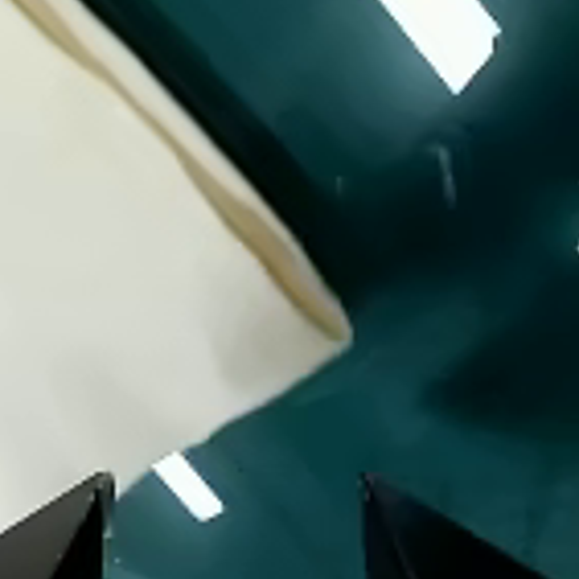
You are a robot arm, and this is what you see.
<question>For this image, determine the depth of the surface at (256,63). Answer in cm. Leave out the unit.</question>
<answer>14.9</answer>
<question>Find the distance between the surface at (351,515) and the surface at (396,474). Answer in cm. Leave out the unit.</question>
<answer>1.7</answer>
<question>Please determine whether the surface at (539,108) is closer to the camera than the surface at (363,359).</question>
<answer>Yes.</answer>
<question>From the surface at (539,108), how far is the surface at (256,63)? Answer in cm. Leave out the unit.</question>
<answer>4.3</answer>
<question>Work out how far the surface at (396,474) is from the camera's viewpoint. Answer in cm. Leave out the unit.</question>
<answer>17.8</answer>
